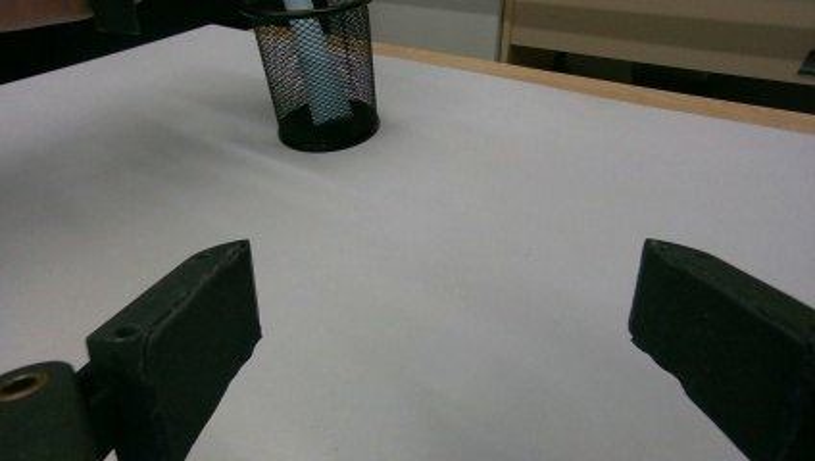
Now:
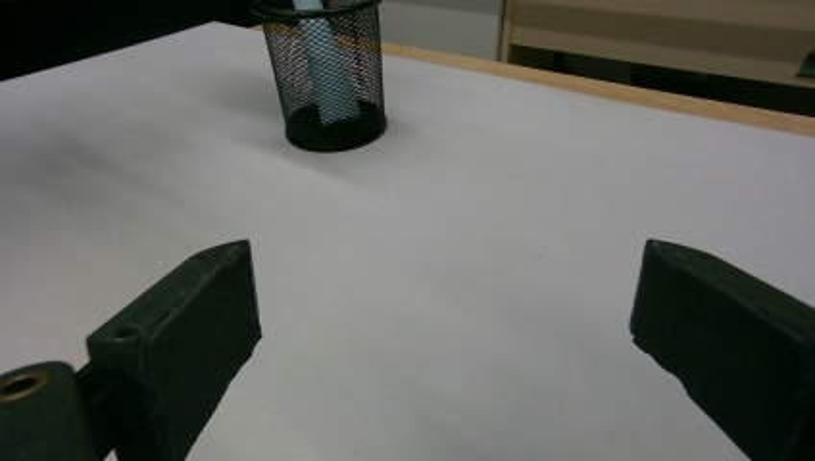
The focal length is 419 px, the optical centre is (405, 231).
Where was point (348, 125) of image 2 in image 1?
[340, 125]
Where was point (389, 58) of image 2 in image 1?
[384, 59]
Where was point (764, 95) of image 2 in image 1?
[766, 93]
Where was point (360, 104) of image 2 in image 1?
[351, 104]
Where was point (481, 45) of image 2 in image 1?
[480, 45]
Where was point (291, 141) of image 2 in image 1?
[283, 141]
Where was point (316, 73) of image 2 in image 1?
[306, 74]
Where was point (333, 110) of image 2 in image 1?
[324, 110]
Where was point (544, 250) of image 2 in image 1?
[534, 249]
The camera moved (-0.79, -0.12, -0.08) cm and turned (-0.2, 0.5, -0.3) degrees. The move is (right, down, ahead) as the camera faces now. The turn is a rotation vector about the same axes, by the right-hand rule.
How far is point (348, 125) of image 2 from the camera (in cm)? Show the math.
Match in image 1: (340, 125)
Lens distortion: small
Without the rotation = (340, 125) rotated by (0.2, -0.5, 0.3) degrees = (337, 123)
Disparity in x = 337 - 348 = -11 px
Pixels from centre = 337 - 405 = -68 px
Depth = (focal length * move right - pixels from centre * move ahead) / disparity = (419 * (-0.79) - (-68) * (-0.08)) / (-11) = (-331.01 - 5.44) / (-11) = -336.45 / (-11) = 30.6 cm
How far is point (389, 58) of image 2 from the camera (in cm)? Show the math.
Match in image 1: (384, 59)
Lens distortion: small
Without the rotation = (384, 59) rotated by (0.2, -0.5, 0.3) degrees = (381, 57)
Disparity in x = 381 - 389 = -8 px, too small to triangulate
Estimated depth ~ 47.7 cm
